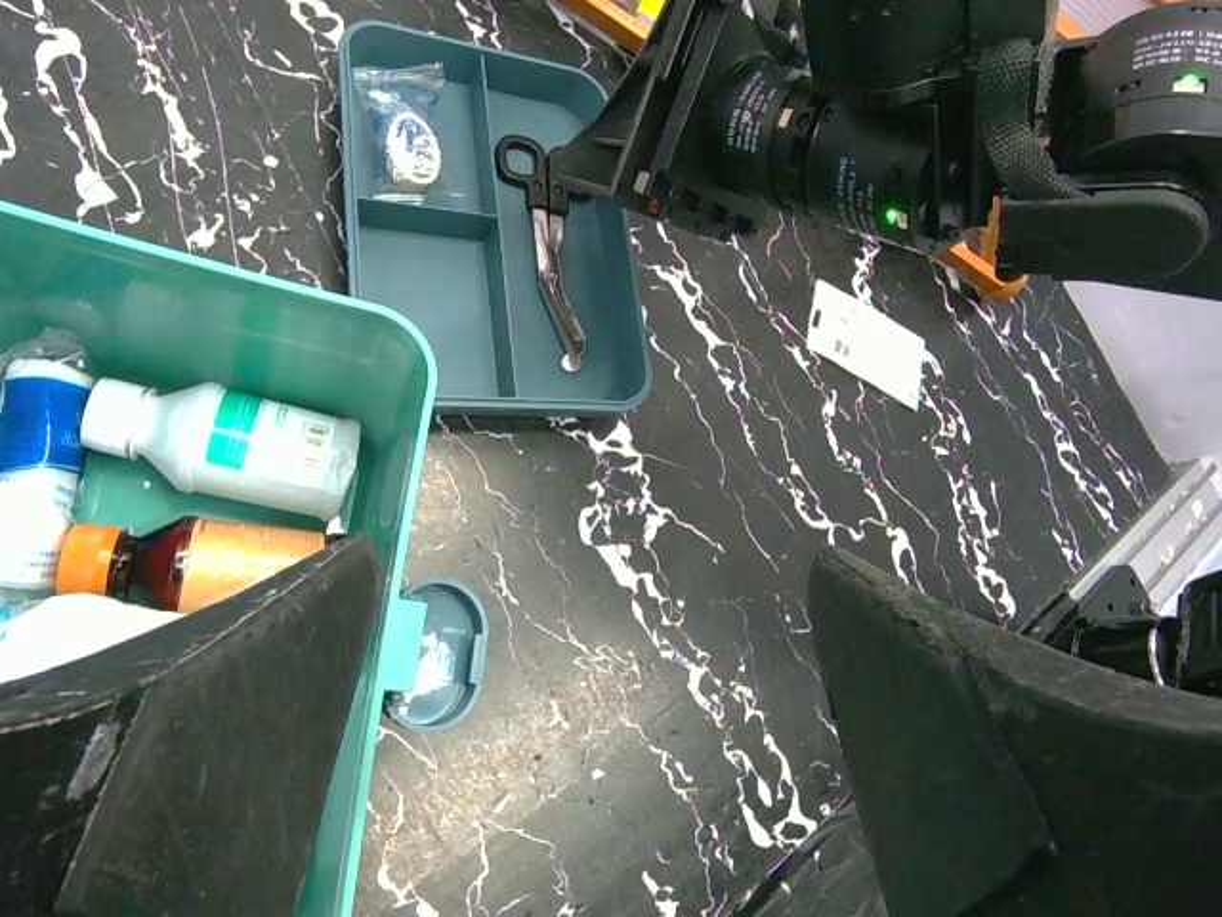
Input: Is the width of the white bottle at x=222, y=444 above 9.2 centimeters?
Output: No
